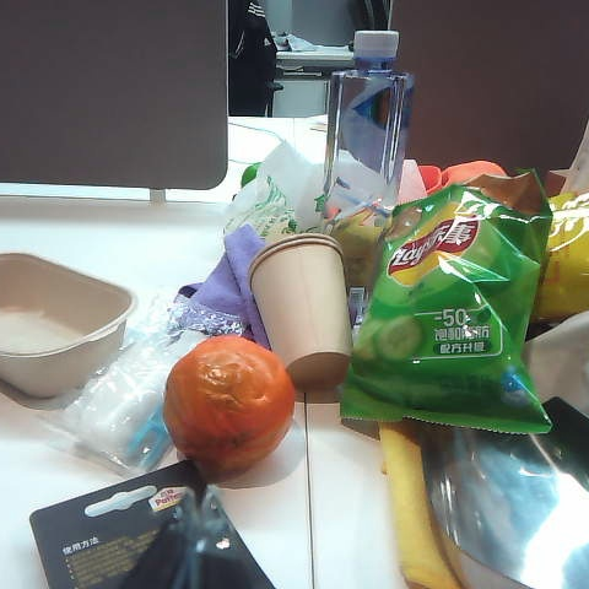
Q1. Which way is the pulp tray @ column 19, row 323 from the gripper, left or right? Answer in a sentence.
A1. Compared with the jaws, the pulp tray @ column 19, row 323 is off to the left.

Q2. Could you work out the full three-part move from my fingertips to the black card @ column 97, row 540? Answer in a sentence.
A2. The arm brings its fingertips to the black card @ column 97, row 540 by translating the gripper 0.069 metres to the left, 0.156 metres down and 0.115 metres forward.

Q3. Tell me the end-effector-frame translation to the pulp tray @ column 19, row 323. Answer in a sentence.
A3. The fingertips will meet the pulp tray @ column 19, row 323 after a gripper-frame move of 0.197 metres to the left, 0.173 metres down and 0.341 metres forward.

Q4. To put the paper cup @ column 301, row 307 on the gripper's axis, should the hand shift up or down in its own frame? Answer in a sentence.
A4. In gripper coordinates, pointing straight at the paper cup @ column 301, row 307 requires the gripper to move down.

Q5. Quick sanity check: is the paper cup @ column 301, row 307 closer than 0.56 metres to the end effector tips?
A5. Yes.

